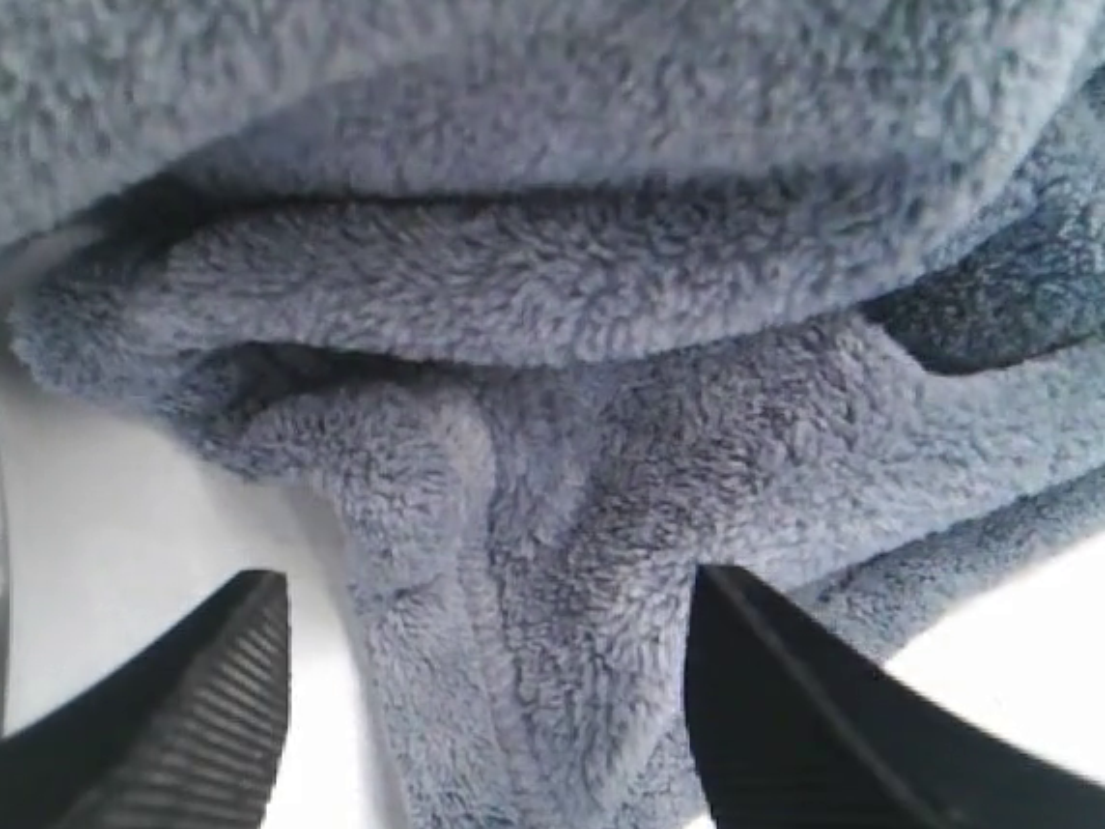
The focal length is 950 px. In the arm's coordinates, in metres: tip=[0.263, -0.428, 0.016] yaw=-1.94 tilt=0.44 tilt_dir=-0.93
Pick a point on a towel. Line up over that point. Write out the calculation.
Towel: pixel (526, 578)
Where the gripper would land: (446, 624)
Offset right in the picture ≈ 0.012 m
Offset up in the picture ≈ 0.007 m
Picture right, in the arm's axes = (cos(yaw), sin(yaw)) = (cos(-1.94), sin(-1.94)) = (-0.361, -0.933)
Picture up, in the arm's axes = (-sin(yaw), cos(yaw)) = (0.933, -0.361)
Move = offset right × picture right + offset up × picture up = 0.012 × (-0.361, -0.933) + 0.007 × (0.933, -0.361) = (0.002, -0.014) m
New position = tip + move = (0.263, -0.428) + (0.002, -0.014) = (0.265, -0.442) m
Length of the move = √(0.002² + (-0.014)²) = 0.014 m
Lined up before moving (within 0.02 m)? 0.014 < 0.02, so yes
